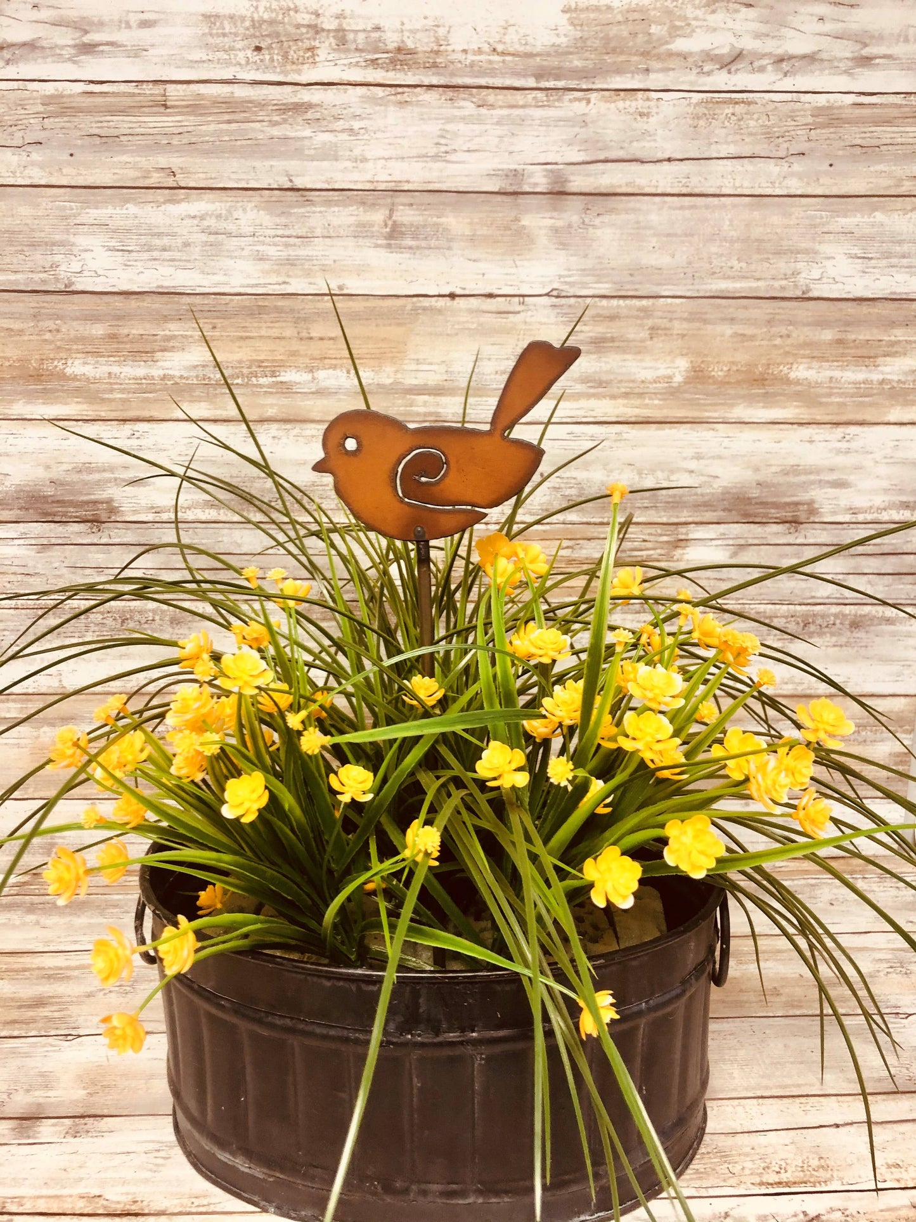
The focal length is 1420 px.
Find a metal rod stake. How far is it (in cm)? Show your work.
Location: (424, 602)
Edges: (423, 539), (428, 675)
Span in pixels = √((428 - 423)² + (675 - 539)²) = 136 px
Physical span ≈ 8.1 cm
Distance from the camera = focal length × physical span / span in pixels = 1420 × 8.1 / 136 = 84.6 cm
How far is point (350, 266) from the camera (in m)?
1.151
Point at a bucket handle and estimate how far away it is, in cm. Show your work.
Location: (722, 941)
Edges: (721, 987), (724, 891)
Span in pixels = √((724 - 721)² + (987 - 891)²) = 96 px
Physical span ≈ 6.0 cm
Distance from the camera = focal length × physical span / span in pixels = 1420 × 6.0 / 96 = 88.8 cm
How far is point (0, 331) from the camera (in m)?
1.152
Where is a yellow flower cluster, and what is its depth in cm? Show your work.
Location: (509, 560)
Edges: (478, 552), (549, 569)
Span in pixels = √((549 - 478)² + (569 - 552)²) = 73 px
Physical span ≈ 4.4 cm
Distance from the camera = focal length × physical span / span in pixels = 1420 × 4.4 / 73 = 85.6 cm
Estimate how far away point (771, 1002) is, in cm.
109.8
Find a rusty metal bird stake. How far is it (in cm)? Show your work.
Location: (438, 467)
Edges: (363, 523), (578, 354)
Span in pixels = √((578 - 363)² + (523 - 354)²) = 273 px
Physical span ≈ 15.7 cm
Distance from the camera = focal length × physical span / span in pixels = 1420 × 15.7 / 273 = 81.7 cm
